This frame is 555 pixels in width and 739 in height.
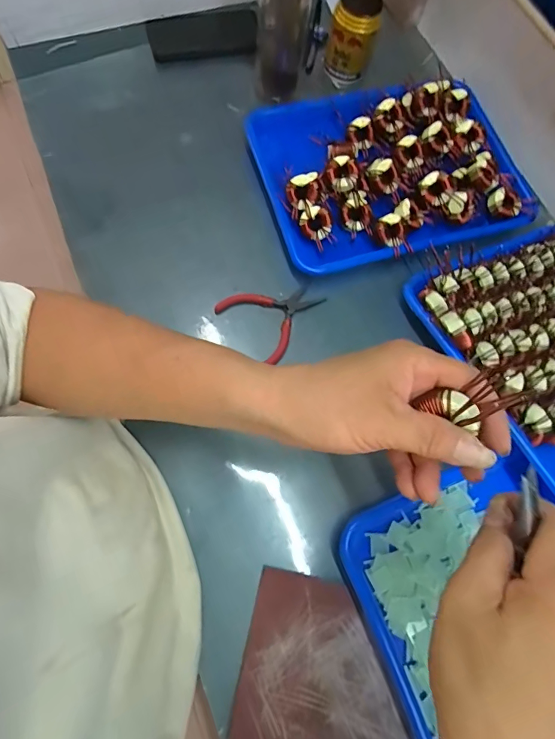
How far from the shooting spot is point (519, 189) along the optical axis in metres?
0.526

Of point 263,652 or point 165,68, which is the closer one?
point 263,652

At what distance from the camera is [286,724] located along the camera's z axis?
0.368m

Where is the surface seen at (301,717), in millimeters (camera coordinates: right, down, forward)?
(20, 298, 371)

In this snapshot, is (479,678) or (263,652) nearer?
(479,678)

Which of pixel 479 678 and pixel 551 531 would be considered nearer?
pixel 479 678

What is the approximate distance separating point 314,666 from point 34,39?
34.18 inches

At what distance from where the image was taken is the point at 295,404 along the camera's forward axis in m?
0.252

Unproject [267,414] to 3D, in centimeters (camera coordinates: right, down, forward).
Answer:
(-0.6, 2.7, 25.8)

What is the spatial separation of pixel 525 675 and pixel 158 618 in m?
0.262

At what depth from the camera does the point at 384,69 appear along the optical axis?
71.1 cm

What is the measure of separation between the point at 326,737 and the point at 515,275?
0.490m

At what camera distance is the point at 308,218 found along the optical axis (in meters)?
0.492

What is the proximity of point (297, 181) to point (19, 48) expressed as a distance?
1.550 feet

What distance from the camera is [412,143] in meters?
0.519

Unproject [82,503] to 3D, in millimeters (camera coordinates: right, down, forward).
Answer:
(-150, 103, 324)

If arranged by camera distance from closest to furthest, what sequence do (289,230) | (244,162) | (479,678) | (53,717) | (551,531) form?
(479,678), (551,531), (53,717), (289,230), (244,162)

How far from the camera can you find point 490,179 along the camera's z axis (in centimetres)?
51.5

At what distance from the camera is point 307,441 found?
0.825ft

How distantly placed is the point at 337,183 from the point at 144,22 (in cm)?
42.3

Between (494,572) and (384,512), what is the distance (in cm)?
18.4

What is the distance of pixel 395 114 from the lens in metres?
0.533

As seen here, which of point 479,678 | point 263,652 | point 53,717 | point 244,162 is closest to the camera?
point 479,678
